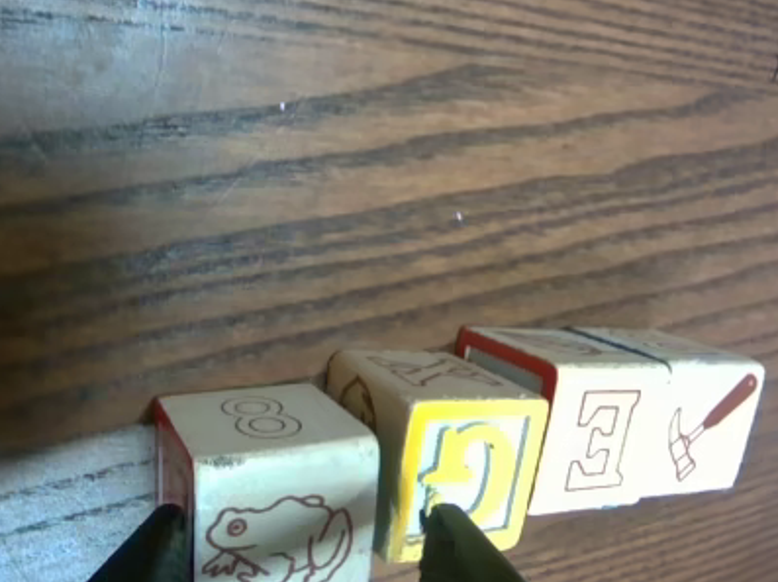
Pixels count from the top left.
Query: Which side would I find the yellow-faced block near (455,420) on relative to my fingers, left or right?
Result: right
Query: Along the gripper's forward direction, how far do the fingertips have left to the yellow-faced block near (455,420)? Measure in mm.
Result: 16 millimeters
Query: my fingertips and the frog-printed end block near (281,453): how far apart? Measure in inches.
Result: 0.5 inches
